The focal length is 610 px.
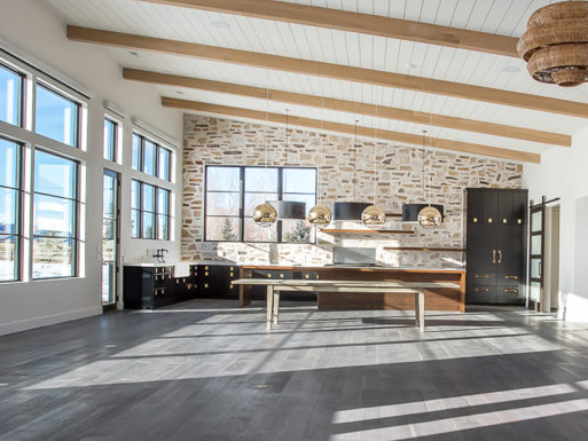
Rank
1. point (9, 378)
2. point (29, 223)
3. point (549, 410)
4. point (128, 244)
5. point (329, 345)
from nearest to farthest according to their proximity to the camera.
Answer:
point (549, 410)
point (9, 378)
point (329, 345)
point (29, 223)
point (128, 244)

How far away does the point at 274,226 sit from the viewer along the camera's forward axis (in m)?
12.6

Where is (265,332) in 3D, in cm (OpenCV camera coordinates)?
(-31, 134, 745)

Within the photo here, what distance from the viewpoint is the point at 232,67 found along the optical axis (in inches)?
358

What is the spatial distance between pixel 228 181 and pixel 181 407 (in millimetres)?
9136

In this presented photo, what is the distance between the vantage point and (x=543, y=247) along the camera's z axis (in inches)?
421

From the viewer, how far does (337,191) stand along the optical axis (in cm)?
1257

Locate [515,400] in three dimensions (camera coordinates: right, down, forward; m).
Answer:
(1.51, 1.23, 4.01)

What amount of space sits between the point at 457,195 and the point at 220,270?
499 centimetres

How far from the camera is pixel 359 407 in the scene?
3879 mm

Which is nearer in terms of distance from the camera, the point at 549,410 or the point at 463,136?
the point at 549,410

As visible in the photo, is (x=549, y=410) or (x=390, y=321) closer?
(x=549, y=410)

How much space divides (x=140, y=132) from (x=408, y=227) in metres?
5.38

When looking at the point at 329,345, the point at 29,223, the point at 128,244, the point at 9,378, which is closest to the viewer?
the point at 9,378

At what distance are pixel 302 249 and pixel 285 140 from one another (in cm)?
228

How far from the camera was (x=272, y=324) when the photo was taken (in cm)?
797

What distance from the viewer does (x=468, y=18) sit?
5440 millimetres

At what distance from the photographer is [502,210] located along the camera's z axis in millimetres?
11933

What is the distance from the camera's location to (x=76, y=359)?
5690mm

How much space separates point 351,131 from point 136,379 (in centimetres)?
807

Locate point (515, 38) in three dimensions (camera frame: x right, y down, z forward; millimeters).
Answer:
(2146, -1771, 5657)

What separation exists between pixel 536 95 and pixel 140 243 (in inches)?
274

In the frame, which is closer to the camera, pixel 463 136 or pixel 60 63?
pixel 60 63
